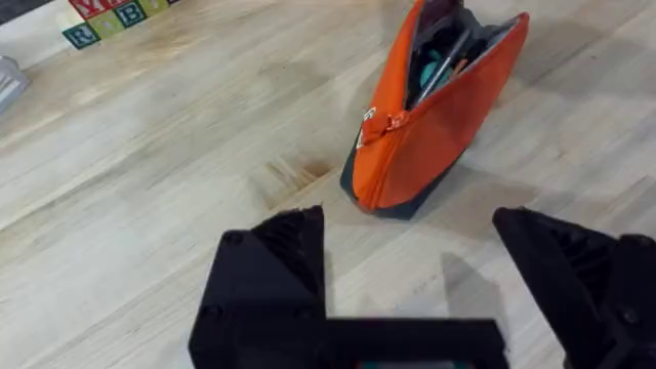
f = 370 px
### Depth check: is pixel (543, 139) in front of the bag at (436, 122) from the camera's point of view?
no

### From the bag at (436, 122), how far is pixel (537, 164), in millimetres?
about 137 millimetres

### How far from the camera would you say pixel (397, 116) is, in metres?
about 0.283 metres

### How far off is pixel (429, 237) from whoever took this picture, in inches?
about 13.6 inches

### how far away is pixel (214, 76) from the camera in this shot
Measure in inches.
about 16.7 inches

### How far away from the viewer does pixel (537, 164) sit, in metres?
about 0.368 metres

